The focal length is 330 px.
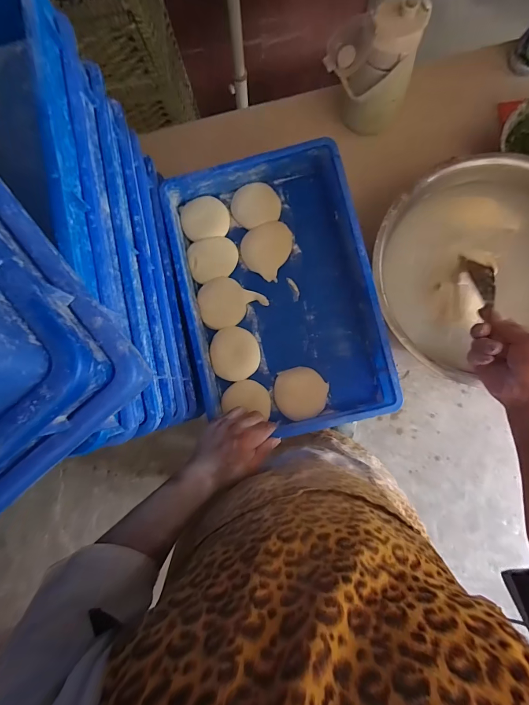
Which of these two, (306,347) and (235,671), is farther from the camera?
(306,347)

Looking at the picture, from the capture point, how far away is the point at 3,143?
38.0cm

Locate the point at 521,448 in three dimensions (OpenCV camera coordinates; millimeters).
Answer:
(313, 117, 392)

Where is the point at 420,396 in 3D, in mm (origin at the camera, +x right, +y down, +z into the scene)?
(667, 188, 1383)

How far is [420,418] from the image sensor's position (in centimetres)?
132.6

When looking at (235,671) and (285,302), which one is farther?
(285,302)

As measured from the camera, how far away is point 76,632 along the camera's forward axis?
0.27 m

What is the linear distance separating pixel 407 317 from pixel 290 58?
1.06 m

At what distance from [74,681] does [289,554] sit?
0.17 m

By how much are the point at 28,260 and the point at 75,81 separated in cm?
29.7

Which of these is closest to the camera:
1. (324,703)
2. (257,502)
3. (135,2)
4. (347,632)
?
(324,703)

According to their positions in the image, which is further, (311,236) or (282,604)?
(311,236)

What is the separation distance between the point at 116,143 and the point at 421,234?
20.04 inches

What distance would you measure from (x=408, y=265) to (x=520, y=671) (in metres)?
0.57

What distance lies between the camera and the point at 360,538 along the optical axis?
0.911 feet

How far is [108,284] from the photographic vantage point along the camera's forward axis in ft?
1.12

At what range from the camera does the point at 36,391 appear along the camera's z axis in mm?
144

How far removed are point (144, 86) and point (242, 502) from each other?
41.72 inches

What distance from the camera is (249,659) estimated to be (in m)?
0.19

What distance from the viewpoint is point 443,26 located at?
5.304 feet

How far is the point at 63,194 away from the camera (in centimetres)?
29.0

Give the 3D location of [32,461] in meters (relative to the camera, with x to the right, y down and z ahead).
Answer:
(-0.136, 0.065, 0.192)

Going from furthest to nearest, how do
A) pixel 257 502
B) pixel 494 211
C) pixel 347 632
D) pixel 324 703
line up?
pixel 494 211 > pixel 257 502 > pixel 347 632 > pixel 324 703
